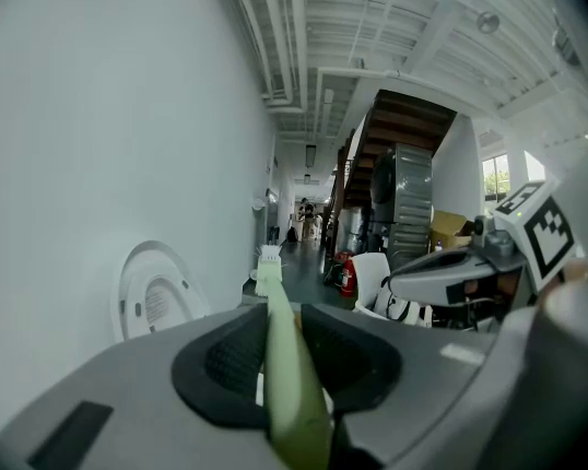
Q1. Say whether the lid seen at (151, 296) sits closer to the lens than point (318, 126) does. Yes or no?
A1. yes

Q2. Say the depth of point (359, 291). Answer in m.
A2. 1.144

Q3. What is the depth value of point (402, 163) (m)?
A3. 1.472

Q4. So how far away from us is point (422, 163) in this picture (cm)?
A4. 145.4

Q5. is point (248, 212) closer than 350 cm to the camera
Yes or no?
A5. yes

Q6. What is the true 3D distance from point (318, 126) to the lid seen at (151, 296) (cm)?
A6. 298.9

